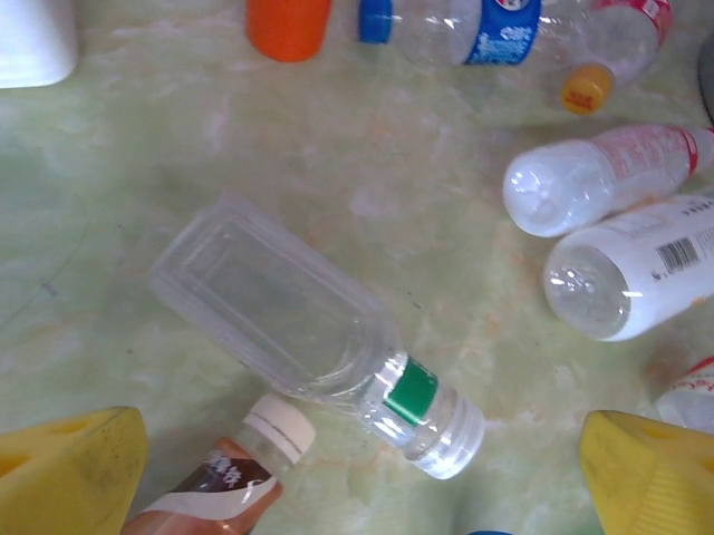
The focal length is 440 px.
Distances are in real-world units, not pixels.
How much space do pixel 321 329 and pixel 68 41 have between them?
205 millimetres

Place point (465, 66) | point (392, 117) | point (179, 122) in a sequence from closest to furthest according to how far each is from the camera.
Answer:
point (179, 122) → point (392, 117) → point (465, 66)

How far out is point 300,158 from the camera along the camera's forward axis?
0.880ft

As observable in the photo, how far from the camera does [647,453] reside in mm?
70

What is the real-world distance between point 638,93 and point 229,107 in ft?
1.090

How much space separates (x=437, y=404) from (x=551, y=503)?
0.373 ft

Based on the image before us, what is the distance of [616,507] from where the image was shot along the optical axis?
78mm

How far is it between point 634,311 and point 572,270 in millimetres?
39

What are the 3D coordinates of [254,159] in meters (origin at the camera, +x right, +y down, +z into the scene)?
(-0.061, -0.064, 0.260)

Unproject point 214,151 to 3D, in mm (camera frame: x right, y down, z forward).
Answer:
(-83, -68, 256)

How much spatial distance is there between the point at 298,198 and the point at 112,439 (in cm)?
19.4

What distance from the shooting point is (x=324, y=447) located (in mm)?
225

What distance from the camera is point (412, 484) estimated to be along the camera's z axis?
0.230 meters

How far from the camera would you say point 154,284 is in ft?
0.586

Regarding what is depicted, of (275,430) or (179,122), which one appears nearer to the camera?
(275,430)

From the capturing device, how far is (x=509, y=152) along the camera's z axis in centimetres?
31.0

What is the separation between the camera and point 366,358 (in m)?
0.186

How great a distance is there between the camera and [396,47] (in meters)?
0.312

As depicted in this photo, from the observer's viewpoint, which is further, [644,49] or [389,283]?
[644,49]

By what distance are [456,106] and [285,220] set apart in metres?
0.153

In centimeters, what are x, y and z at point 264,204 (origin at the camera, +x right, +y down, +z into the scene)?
(-5.3, -3.6, 25.4)

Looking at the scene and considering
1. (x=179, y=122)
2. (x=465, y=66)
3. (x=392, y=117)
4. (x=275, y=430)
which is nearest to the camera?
(x=275, y=430)
